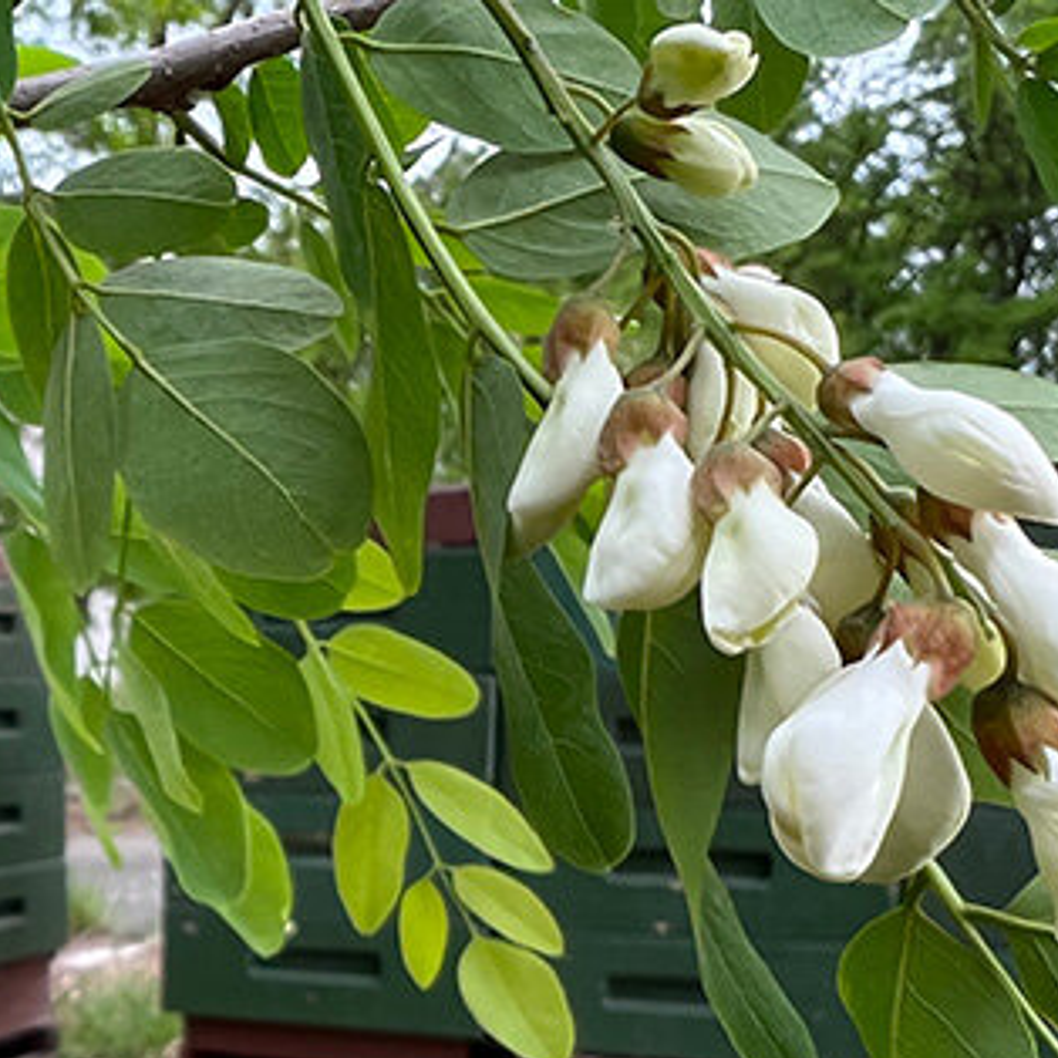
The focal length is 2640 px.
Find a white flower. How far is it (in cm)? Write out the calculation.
Position in the image: (847, 763)
Endpoints: (803, 867), (897, 641)
Size in pixels = √((897 - 803)² + (867 - 641)²) = 245 px
Physical size ≈ 1.9 cm
Depth = focal length × physical size / size in pixels = 2640 × 1.9 / 245 = 20.5 cm
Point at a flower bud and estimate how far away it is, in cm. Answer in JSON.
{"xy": [948, 439], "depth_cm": 20.8}
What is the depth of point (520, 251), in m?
0.268
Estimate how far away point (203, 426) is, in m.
0.260
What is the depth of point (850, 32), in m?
0.259
